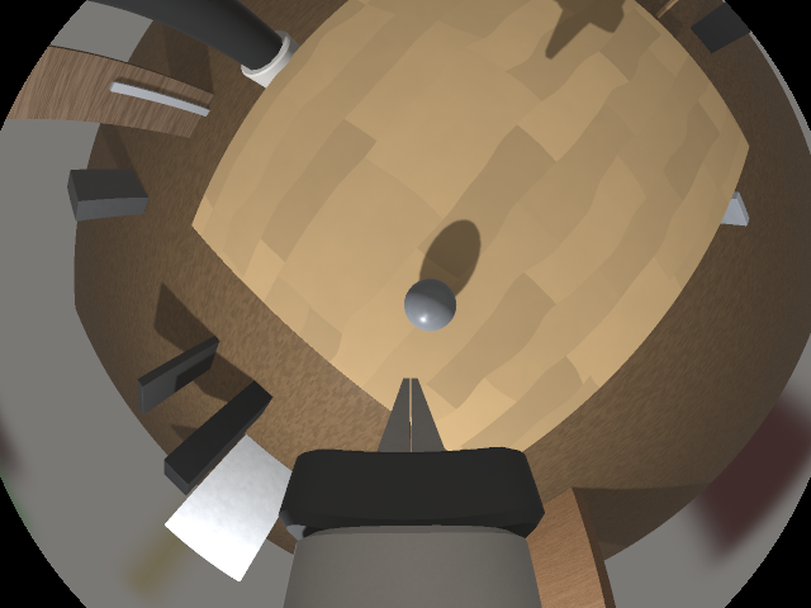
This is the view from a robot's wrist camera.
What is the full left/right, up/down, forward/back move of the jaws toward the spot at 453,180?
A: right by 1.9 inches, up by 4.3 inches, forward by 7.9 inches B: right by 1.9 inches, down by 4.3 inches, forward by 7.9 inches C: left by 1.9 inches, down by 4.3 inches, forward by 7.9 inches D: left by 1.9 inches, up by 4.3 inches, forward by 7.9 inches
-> A: right by 1.9 inches, up by 4.3 inches, forward by 7.9 inches
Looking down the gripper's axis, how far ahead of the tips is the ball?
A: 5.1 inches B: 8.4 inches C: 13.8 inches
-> A: 5.1 inches
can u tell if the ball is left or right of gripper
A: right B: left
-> A: right
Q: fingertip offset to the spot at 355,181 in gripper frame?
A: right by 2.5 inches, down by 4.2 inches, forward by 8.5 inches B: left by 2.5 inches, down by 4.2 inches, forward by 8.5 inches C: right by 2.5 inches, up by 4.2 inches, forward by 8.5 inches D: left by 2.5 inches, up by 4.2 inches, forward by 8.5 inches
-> D: left by 2.5 inches, up by 4.2 inches, forward by 8.5 inches
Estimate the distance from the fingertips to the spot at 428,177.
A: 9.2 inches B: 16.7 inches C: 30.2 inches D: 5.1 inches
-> A: 9.2 inches
